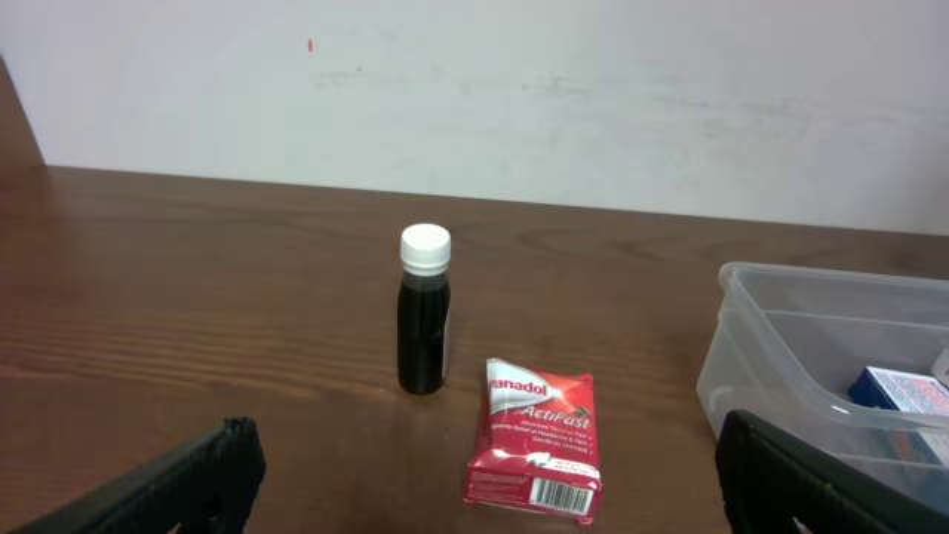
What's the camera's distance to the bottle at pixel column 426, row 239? About 28.0 centimeters.
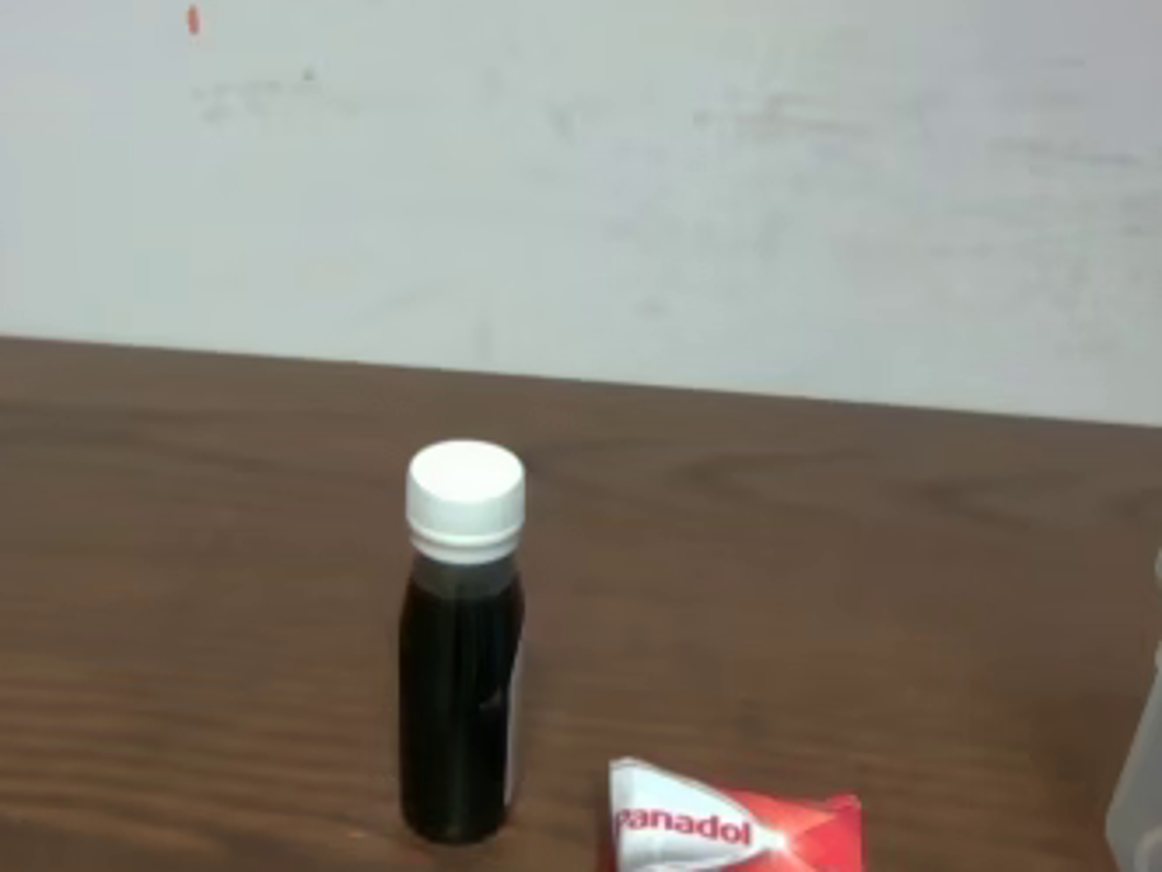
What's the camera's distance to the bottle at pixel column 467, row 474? About 28.1 centimeters.
